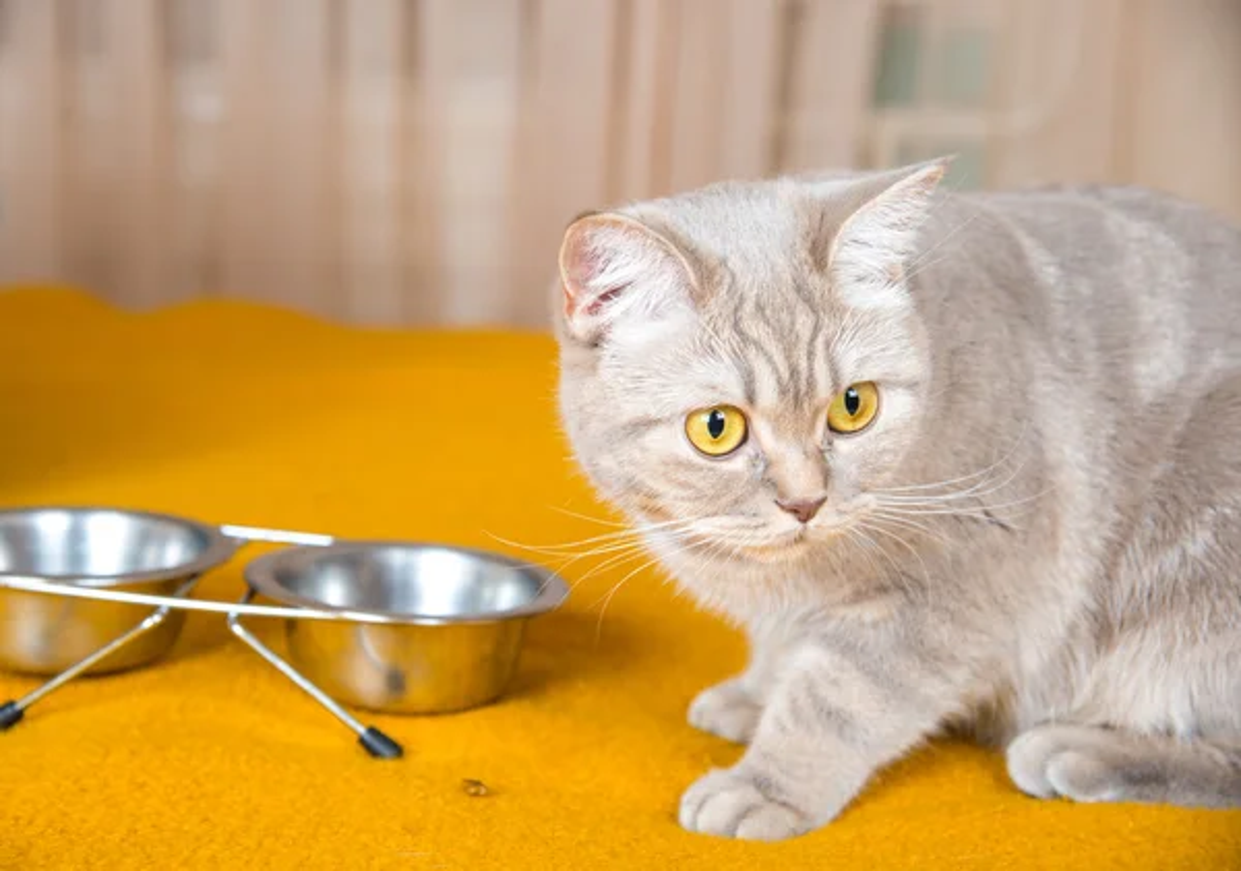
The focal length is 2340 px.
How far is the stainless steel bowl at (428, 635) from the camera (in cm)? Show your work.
Edge pixels: (245, 583), (566, 583)
Actual size: about 11.4 cm
Size in the image = 566 - 245 = 321 px
Depth = focal length * actual size / size in the image = 2340 * 11.4 / 321 = 83.1 cm
